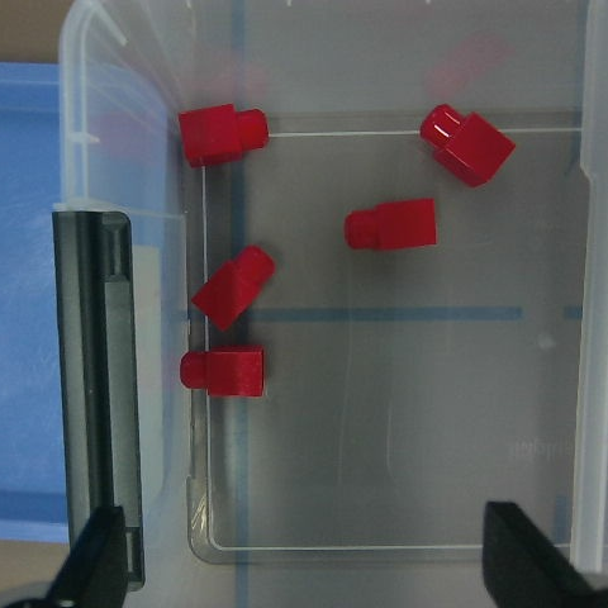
Depth reading at the red block at pixel column 470, row 146?
A) 38.2 cm
B) 18.5 cm
Answer: A
